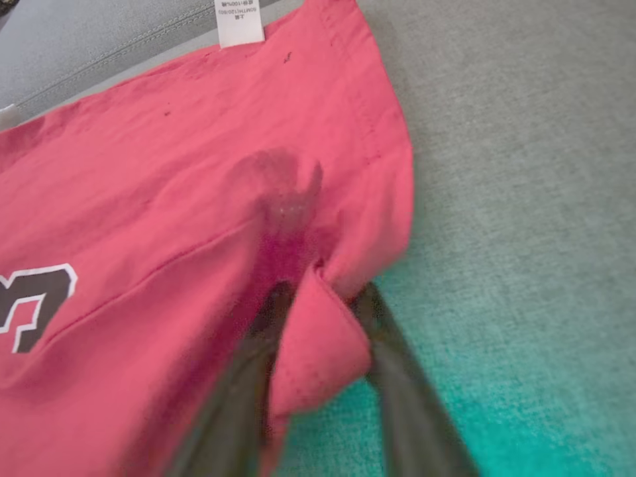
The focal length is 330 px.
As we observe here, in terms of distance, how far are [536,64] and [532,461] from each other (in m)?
0.14

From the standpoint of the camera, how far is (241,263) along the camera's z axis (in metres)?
0.11

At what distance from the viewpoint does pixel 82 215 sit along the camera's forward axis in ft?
0.49

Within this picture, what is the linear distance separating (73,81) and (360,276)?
47.5 cm

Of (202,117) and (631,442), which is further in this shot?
(202,117)

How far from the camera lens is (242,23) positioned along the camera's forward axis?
19.6 cm

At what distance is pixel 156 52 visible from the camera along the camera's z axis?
1.277 ft

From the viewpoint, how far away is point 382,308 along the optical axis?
0.278ft

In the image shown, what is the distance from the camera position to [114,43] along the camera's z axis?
0.39 m

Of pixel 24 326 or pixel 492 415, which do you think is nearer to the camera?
pixel 492 415

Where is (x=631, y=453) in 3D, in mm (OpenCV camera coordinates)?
(75, 51, 70)

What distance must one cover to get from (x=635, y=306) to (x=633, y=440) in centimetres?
3.4

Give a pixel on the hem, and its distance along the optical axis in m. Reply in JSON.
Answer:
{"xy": [318, 344], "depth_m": 0.076}

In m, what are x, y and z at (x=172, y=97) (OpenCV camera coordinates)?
(-0.081, -0.078, 0.187)

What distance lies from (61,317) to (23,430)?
3.9 centimetres

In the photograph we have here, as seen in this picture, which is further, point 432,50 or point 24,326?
point 432,50

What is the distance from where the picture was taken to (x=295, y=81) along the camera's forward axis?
0.16 meters

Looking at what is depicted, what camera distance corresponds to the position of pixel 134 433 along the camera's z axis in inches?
3.39
